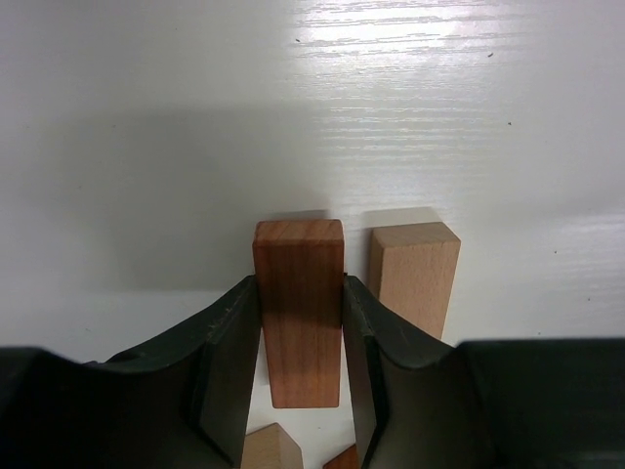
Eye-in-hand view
Can you tell me which is farther away, the point at (203, 363) or the point at (310, 184)?
Options: the point at (310, 184) | the point at (203, 363)
=> the point at (310, 184)
Camera-to-point at (567, 137) range?
Options: 9.9 cm | 13.9 cm | 7.1 cm
=> 13.9 cm
Calculate the distance from the point at (203, 363) to the point at (448, 35).
Options: 8.1 cm | 4.1 cm | 5.8 cm | 11.4 cm
=> 11.4 cm
Depth of the point at (525, 51) from the viewer?
Options: 7.3 cm | 12.2 cm
=> 12.2 cm
The point at (31, 257) and the point at (525, 51): distance?
Options: 17.9 cm | 10.7 cm
=> 17.9 cm
If I'm looking through this camera, how far away is the point at (434, 64)?
Options: 24.3 cm | 99.9 cm | 12.0 cm | 49.3 cm
=> 12.0 cm
How far is the point at (31, 257) from me, looking through this camera?
Options: 3.8 cm | 7.1 cm | 24.5 cm | 13.1 cm
=> 13.1 cm
Estimate the camera's range to the point at (448, 35).
Options: 11.6 cm | 23.7 cm | 48.2 cm | 98.2 cm
=> 11.6 cm
